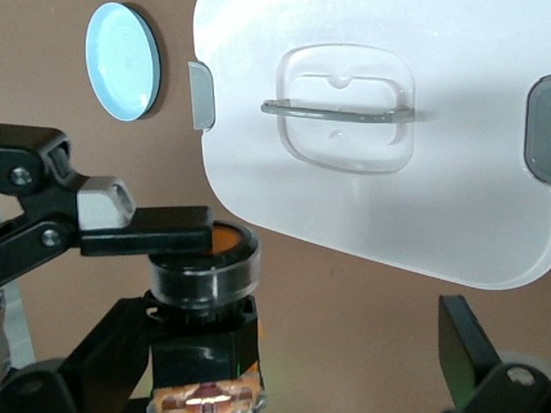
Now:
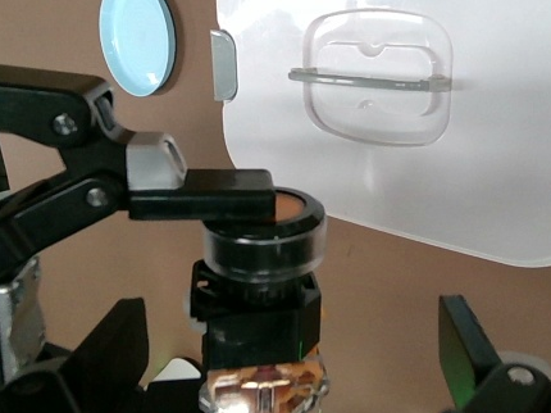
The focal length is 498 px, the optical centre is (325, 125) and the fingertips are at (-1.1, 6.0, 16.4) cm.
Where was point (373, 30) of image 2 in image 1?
[341, 63]
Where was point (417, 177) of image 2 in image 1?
[384, 204]
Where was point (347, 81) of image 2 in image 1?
[317, 114]
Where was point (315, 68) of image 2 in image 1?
[288, 100]
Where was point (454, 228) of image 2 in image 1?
[419, 253]
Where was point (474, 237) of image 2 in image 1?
[439, 262]
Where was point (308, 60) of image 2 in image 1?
[281, 92]
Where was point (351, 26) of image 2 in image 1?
[321, 59]
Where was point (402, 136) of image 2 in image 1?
[371, 164]
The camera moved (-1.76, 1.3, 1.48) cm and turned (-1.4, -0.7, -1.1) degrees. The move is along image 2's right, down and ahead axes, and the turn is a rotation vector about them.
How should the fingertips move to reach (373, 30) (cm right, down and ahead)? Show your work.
In image 1: (341, 63)
Lens distortion: small
Corrected for the turn = (341, 63) rotated by (1.4, 0.7, 1.1) degrees = (348, 51)
Shift in x = 348 − 373 = -25 px
Pixels from centre = 348 − 325 = 23 px
Depth = (focal length × move right − pixels from centre × move ahead) / shift = (498 × (-1.76) − 23 × 1.48) / (-25) = (-876.48 − 34.04) / (-25) = -910.52 / (-25) = 36.4 cm
Right of the camera = (x − centre x) × depth / focal length = (373 − 325) × 36.4 / 498 = 3.5 cm
Down from the camera = (y − centre y) × depth / focal length = (30 − 125) × 36.4 / 498 = -6.9 cm
From the fingertips = (right, down, depth) − fingertips = (3.5, -6.9, 36.4) − (-1.1, 6.0, 16.4) = (4.6, -12.9, 20.0) cm
Between the fingers? no
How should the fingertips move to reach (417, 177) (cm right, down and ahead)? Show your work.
In image 1: (384, 204)
Lens distortion: small
Corrected for the turn = (384, 204) rotated by (1.4, 0.7, 1.1) degrees = (389, 193)
Shift in x = 389 − 417 = -28 px
Pixels from centre = 389 − 325 = 64 px
Depth = (focal length × move right − pixels from centre × move ahead) / shift = (498 × (-1.76) − 64 × 1.48) / (-28) = (-876.48 − 94.72) / (-28) = -971.2 / (-28) = 34.7 cm
Right of the camera = (x − centre x) × depth / focal length = (417 − 325) × 34.7 / 498 = 6.4 cm
Down from the camera = (y − centre y) × depth / focal length = (177 − 125) × 34.7 / 498 = 3.6 cm
From the fingertips = (right, down, depth) − fingertips = (6.4, 3.6, 34.7) − (-1.1, 6.0, 16.4) = (7.5, -2.4, 18.3) cm
Between the fingers? no
